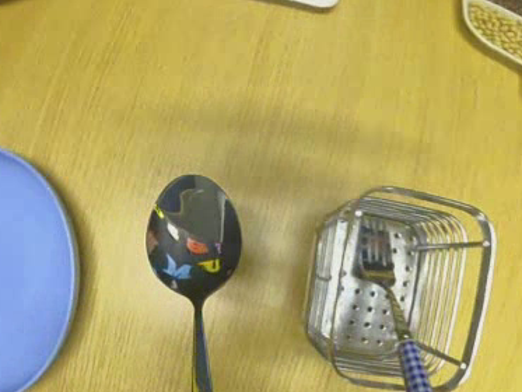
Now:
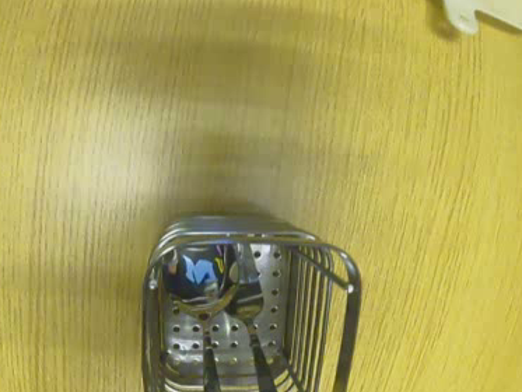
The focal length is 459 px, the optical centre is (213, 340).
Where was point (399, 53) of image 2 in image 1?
[500, 119]
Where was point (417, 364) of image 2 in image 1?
[506, 374]
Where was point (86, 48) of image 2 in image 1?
[277, 79]
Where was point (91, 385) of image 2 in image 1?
[229, 353]
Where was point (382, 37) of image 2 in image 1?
[488, 105]
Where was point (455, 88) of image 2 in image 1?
out of view
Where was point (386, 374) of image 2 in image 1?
[480, 380]
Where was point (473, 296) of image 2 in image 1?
out of view
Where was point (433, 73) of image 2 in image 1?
out of view
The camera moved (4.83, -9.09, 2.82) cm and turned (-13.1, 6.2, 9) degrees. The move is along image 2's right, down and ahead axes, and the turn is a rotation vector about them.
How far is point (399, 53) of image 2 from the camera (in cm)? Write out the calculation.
Match in image 1: (500, 119)
Lens distortion: too large to triangulate
Depth: about 20.0 cm
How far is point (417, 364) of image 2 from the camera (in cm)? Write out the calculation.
Match in image 1: (506, 374)
Lens distortion: too large to triangulate
Depth: about 28.5 cm
